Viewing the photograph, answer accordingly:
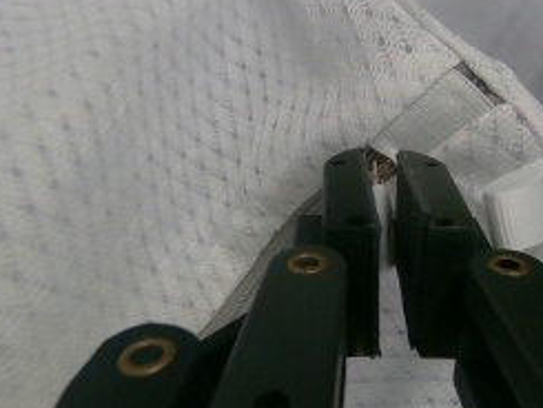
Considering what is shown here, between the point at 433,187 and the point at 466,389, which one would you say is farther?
the point at 433,187

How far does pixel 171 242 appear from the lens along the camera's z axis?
0.435ft

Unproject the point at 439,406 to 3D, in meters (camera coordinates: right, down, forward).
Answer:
(0.047, 0.057, 0.129)

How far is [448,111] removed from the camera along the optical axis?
0.131m

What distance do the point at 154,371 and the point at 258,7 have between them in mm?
129

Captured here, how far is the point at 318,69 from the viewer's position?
0.146 meters

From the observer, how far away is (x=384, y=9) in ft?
0.437

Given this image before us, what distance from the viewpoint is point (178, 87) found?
0.490ft

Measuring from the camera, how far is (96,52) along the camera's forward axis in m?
0.148

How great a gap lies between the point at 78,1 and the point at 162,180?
0.221 ft

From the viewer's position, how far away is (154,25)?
0.154 metres

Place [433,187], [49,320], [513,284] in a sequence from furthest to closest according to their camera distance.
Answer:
[49,320], [433,187], [513,284]

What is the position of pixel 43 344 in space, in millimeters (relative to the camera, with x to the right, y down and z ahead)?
(-54, 34, 126)

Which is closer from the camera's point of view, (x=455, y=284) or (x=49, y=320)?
(x=455, y=284)

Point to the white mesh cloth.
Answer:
(78, 127)

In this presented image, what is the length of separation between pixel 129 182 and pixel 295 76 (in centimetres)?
5.8

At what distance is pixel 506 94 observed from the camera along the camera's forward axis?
13.3cm

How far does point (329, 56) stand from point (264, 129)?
0.029 metres
